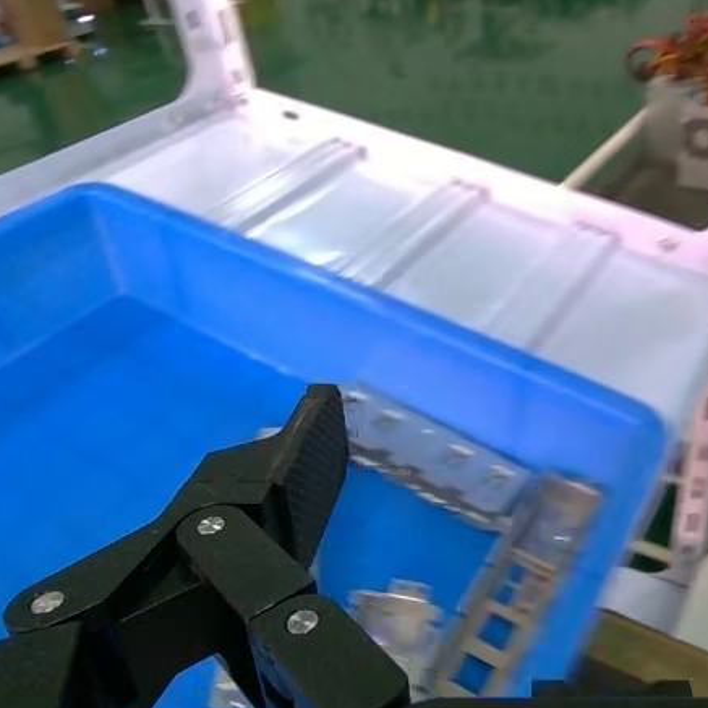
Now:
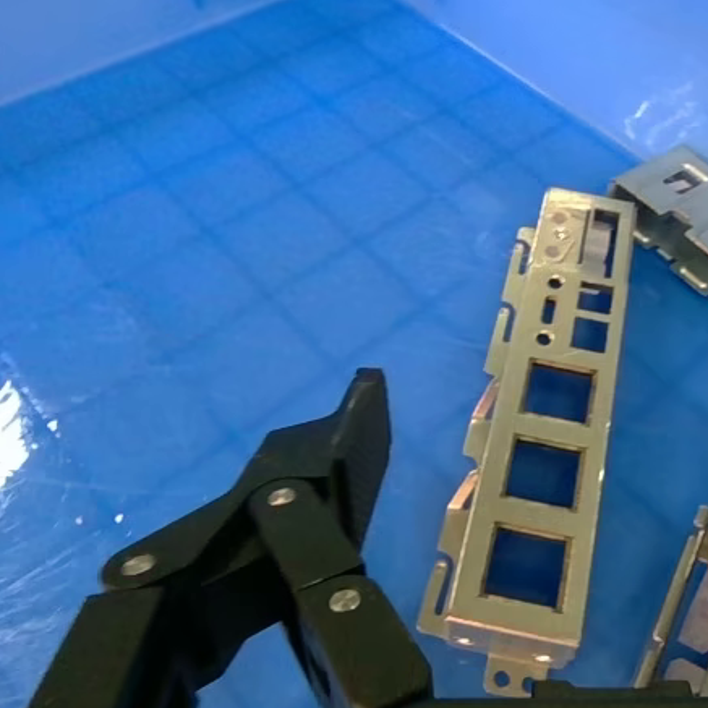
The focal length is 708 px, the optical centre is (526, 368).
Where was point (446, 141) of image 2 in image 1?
[200, 405]
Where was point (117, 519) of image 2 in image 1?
hidden
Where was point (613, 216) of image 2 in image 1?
hidden
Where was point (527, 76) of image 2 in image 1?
[251, 348]
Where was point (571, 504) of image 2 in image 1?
hidden
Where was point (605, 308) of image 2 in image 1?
hidden
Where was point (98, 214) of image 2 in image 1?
out of view
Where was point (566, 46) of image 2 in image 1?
[269, 329]
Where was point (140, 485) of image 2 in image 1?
hidden
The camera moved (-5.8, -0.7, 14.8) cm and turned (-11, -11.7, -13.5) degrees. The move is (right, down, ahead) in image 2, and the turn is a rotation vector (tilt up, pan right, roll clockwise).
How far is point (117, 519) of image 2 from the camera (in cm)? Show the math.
In image 1: hidden, so can't triangulate
Depth by eye ≈ 16.2 cm
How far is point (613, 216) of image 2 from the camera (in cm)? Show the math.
In image 1: hidden, so can't triangulate
Depth by eye ≈ 20.1 cm
